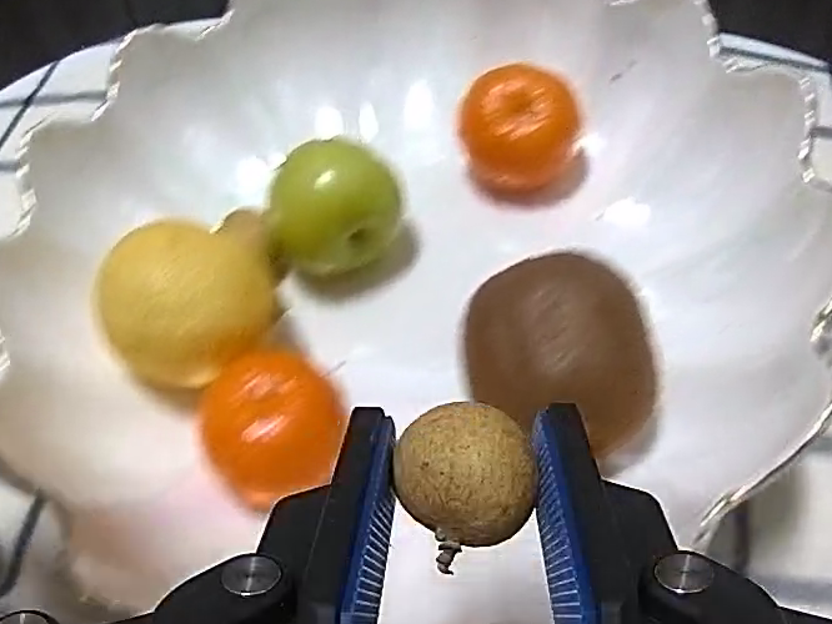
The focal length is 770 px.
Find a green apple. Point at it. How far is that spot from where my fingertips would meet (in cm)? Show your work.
Where the fingertips would meet: at (468, 440), depth ≈ 12.9 cm
Green apple: at (332, 205), depth ≈ 25.5 cm
Ahead = object depth - fingertip depth = 25.5 - 12.9 = 12.6 cm
Right of the fingertips ≈ -4.4 cm
Down from the fingertips ≈ -4.4 cm
Distance = √(ahead² + right² + down²) = √(12.6² + (-4.4)² + (-4.4)²) = 14.1 cm
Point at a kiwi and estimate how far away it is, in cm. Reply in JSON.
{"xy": [557, 342], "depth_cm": 20.4}
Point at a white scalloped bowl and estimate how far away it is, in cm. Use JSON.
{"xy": [751, 142], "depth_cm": 25.6}
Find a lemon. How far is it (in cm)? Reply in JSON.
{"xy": [183, 305], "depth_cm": 22.4}
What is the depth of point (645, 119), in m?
0.299
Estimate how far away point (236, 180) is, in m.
0.315
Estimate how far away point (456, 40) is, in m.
0.329
